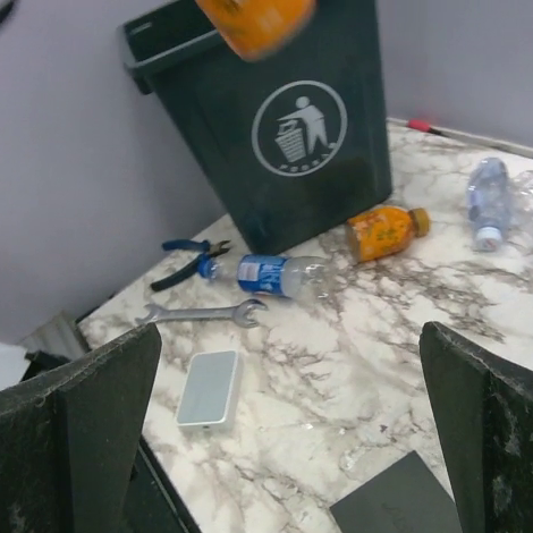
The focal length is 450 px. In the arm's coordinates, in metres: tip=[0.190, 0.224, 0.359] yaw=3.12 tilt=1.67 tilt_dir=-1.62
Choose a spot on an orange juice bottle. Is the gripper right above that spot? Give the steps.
Orange juice bottle: pixel (254, 27)
Spot straight below the gripper: below the picture
Error right in the picture ≈ -0.011 m
Error up in the picture ≈ 0.199 m
Picture right, in the arm's axes = (cos(yaw), sin(yaw)) = (cos(3.12), sin(3.12)) = (-1.000, 0.022)
Picture up, in the arm's axes = (-sin(yaw), cos(yaw)) = (-0.022, -1.000)
Move = error right × picture right + error up × picture up = -0.011 × (-1.000, 0.022) + 0.199 × (-0.022, -1.000) = (0.007, -0.199) m
New position = tip + move = (0.190, 0.224) + (0.007, -0.199) = (0.197, 0.025) m
Distance to move = √(0.007² + (-0.199)²) = 0.199 m
Lined up (within 0.02 m)? 0.199 ≥ 0.02, so no
